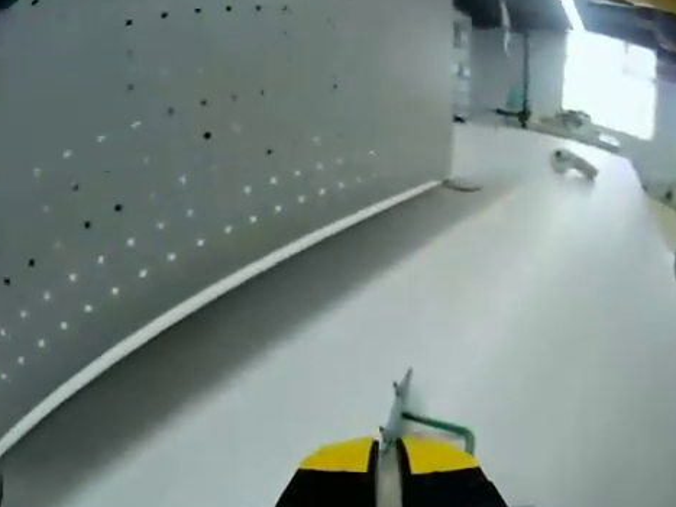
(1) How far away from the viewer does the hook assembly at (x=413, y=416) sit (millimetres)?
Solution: about 131 mm
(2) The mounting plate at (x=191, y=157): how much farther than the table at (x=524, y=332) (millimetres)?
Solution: about 30 mm
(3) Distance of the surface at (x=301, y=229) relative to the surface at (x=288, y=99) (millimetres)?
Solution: about 123 mm
